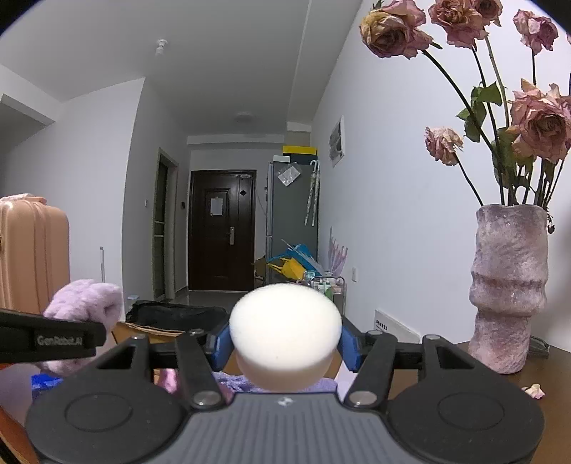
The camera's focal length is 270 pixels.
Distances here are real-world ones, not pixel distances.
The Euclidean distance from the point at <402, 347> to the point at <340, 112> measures seven feet.
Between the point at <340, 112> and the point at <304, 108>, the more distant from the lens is the point at <304, 108>.
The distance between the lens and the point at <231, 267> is fifteen feet.
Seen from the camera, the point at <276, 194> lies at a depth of nine feet.
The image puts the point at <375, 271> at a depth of four feet.
